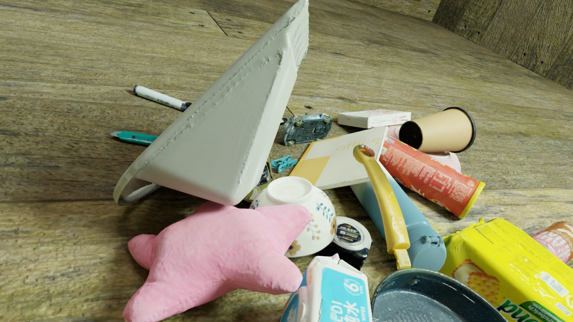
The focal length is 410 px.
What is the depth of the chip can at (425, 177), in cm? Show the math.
Edges: (380, 153), (474, 202)
Physical span parallel to the image plane ≈ 18.7 cm
Apparent span = √((474 - 380)² + (202 - 153)²) = 106 px
Distance from the camera = focal length × physical span / apparent span = 410 × 18.7 / 106 = 72.3 cm
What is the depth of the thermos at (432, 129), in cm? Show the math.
Edges: (399, 130), (475, 130)
Physical span parallel to the image plane ≈ 14.7 cm
Apparent span = 475 - 399 = 76 px
Distance from the camera = focal length × physical span / apparent span = 410 × 14.7 / 76 = 79.3 cm
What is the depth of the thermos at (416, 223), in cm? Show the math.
Edges: (367, 181), (439, 269)
Physical span parallel to the image plane ≈ 16.5 cm
Apparent span = √((439 - 367)² + (269 - 181)²) = 114 px
Distance from the camera = focal length × physical span / apparent span = 410 × 16.5 / 114 = 59.3 cm
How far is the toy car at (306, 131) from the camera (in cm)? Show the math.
Edges: (280, 133), (332, 123)
Physical span parallel to the image plane ≈ 9.8 cm
Apparent span = √((332 - 280)² + (133 - 123)²) = 53 px
Distance from the camera = focal length × physical span / apparent span = 410 × 9.8 / 53 = 75.8 cm
